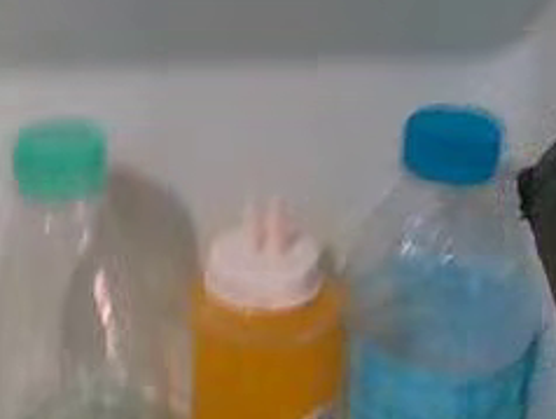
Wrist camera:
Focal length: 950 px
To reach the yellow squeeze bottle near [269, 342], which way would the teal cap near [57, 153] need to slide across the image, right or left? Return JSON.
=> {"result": "right"}
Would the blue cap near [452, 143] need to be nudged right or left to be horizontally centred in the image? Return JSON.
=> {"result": "left"}
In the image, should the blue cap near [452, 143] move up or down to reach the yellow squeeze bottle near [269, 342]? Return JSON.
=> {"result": "down"}
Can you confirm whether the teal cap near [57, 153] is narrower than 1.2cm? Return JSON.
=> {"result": false}
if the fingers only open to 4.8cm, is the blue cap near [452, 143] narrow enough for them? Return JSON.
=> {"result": true}
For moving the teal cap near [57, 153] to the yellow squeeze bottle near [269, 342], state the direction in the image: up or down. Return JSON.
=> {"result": "down"}
